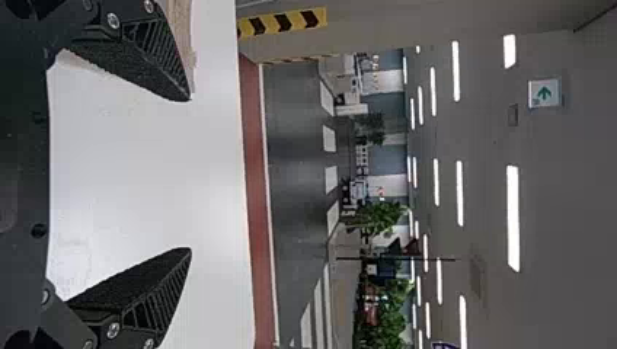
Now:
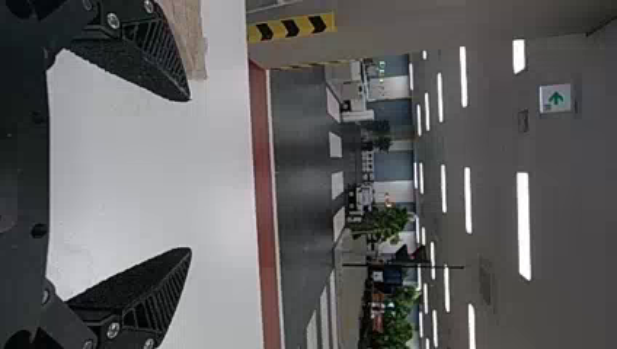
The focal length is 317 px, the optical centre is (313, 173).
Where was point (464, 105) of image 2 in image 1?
[457, 99]
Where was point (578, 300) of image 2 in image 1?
[564, 290]
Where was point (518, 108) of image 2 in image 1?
[508, 102]
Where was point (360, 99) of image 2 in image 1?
[353, 93]
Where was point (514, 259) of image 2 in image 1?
[504, 251]
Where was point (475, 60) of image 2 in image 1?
[466, 54]
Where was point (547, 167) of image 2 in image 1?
[536, 161]
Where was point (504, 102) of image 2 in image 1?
[495, 97]
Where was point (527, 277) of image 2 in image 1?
[516, 268]
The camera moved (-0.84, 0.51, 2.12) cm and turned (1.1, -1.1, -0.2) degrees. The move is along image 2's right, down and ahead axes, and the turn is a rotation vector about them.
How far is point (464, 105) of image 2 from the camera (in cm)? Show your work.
Match in image 1: (457, 99)
Lens distortion: small
Without the rotation = (457, 99) rotated by (-1.1, 1.1, 0.2) degrees = (464, 105)
Disparity in x = 464 − 464 = 0 px, too small to triangulate
Depth ≈ 609.5 cm
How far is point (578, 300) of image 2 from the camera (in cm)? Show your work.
Match in image 1: (564, 290)
Lens distortion: small
Without the rotation = (564, 290) rotated by (-1.1, 1.1, 0.2) degrees = (576, 300)
Disparity in x = 576 − 578 = -2 px, too small to triangulate
Depth ≈ 273.2 cm
